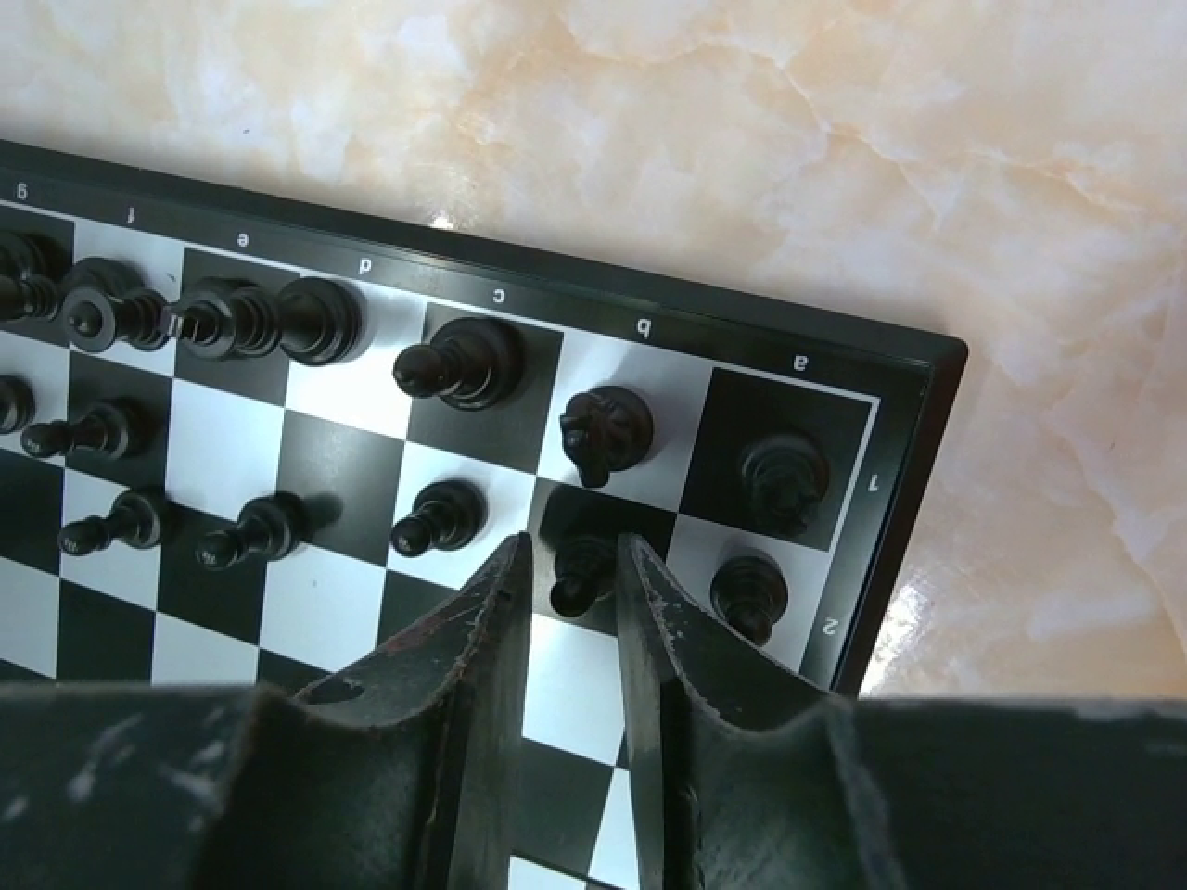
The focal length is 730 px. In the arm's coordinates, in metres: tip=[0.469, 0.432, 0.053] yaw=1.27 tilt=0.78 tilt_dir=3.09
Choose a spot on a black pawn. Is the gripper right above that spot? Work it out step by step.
Black pawn: pixel (447, 518)
Going straight down, the gripper lands at: (582, 541)
Gap right in the picture: about -0.028 m
Gap up in the picture: about 0.005 m
Picture right, in the arm's axes = (cos(yaw), sin(yaw)) = (cos(1.27), sin(1.27)) = (0.296, 0.955)
Picture up, in the arm's axes = (-sin(yaw), cos(yaw)) = (-0.955, 0.296)
Move = gap right * picture right + gap up * picture up = -0.028 * (0.296, 0.955) + 0.005 * (-0.955, 0.296) = (-0.013, -0.025) m
Target = tip + move = (0.469, 0.432) + (-0.013, -0.025) = (0.456, 0.407) m
Length of the move = sqrt((-0.013)^2 + (-0.025)^2) = 0.028 m
Lined up (within 0.02 m)? 0.028 >= 0.02, so no
